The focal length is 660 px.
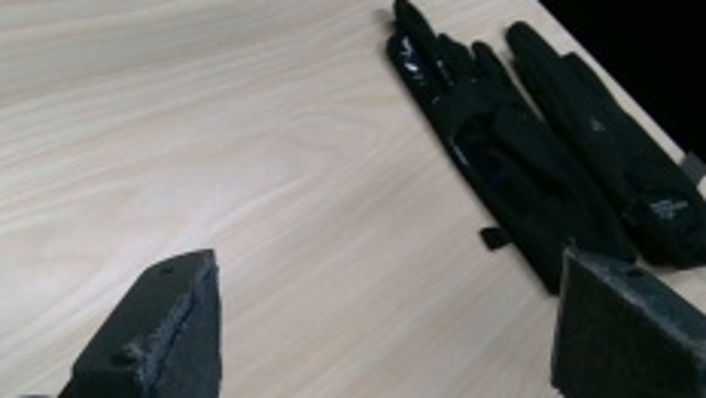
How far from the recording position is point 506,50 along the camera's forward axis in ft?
1.656

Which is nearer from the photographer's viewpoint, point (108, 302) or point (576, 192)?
point (108, 302)

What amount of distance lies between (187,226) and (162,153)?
3.9 centimetres

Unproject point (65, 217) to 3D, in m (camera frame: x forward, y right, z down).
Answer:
(0.259, -0.114, 0.007)

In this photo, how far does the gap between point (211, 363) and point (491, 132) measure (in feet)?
1.122

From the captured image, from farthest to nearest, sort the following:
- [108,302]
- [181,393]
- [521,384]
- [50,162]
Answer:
[521,384] → [50,162] → [108,302] → [181,393]

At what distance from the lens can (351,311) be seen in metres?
0.298

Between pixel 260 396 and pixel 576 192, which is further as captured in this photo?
pixel 576 192

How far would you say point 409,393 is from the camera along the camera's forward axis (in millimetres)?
287

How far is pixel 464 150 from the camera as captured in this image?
394mm

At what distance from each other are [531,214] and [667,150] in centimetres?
21.1

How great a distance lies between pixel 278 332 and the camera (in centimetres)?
27.3

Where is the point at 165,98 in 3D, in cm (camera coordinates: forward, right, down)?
(32.0, -9.0, -4.8)

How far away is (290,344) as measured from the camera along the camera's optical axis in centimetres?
27.3

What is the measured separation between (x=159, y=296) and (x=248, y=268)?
20.4 cm

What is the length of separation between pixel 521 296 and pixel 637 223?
0.116 metres

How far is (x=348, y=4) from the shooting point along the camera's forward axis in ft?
1.444

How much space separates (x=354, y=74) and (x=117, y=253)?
194mm

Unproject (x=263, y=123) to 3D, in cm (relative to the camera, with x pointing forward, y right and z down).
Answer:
(34.1, -4.6, -3.8)

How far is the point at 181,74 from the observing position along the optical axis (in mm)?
334

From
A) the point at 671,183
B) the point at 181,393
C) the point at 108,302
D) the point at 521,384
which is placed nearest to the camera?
the point at 181,393

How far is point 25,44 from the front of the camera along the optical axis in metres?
0.299

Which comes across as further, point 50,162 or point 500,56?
point 500,56
